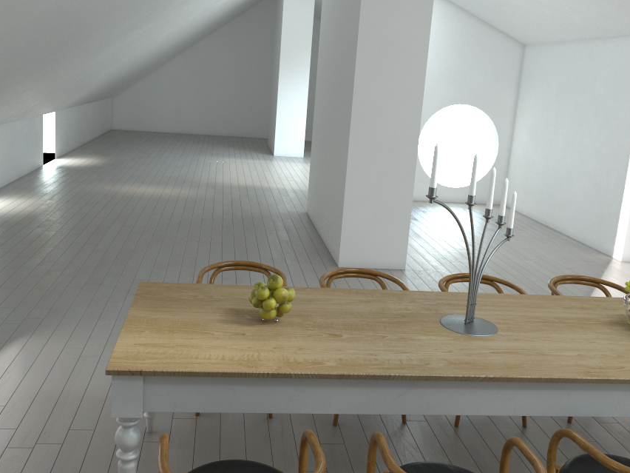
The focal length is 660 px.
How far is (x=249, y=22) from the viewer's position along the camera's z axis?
60.3 ft

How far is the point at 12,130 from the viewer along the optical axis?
32.0ft

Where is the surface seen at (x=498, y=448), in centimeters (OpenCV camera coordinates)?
(99, 114, 362)

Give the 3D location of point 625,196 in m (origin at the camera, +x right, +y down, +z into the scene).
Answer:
(3.66, -0.48, 7.84)

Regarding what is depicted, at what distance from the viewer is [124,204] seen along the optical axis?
887 cm

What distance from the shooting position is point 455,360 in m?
2.72

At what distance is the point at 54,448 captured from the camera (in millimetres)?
3262

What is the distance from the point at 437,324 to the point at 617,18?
5935 millimetres

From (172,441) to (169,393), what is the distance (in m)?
1.06

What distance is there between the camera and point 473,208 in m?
10.6

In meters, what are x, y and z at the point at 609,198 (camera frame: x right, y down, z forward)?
(3.61, -0.48, 8.15)

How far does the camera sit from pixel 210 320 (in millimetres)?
2915

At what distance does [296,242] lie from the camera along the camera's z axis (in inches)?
299

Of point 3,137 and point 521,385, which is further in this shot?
point 3,137

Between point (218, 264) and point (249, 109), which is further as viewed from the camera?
point (249, 109)

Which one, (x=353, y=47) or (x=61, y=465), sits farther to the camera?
(x=353, y=47)

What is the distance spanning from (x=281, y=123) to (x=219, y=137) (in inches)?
156

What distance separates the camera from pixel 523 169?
1041 centimetres

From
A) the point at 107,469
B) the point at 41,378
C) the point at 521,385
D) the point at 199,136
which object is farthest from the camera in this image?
the point at 199,136

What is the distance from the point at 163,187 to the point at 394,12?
537 centimetres

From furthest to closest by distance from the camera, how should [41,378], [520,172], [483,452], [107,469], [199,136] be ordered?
1. [199,136]
2. [520,172]
3. [41,378]
4. [483,452]
5. [107,469]

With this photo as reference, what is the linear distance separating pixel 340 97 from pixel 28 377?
433cm

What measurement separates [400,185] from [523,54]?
17.1ft
